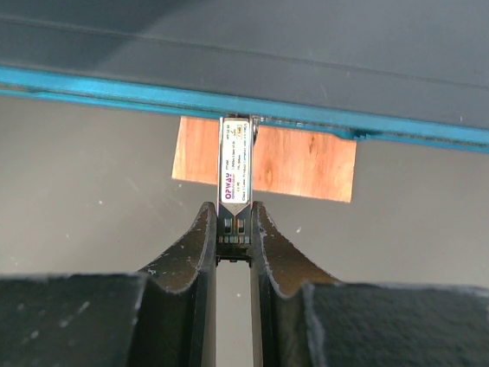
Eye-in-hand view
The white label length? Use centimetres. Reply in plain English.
I'd put the white label at 3.1 centimeters.
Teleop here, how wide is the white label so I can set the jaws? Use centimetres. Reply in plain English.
1.1 centimeters, roughly.
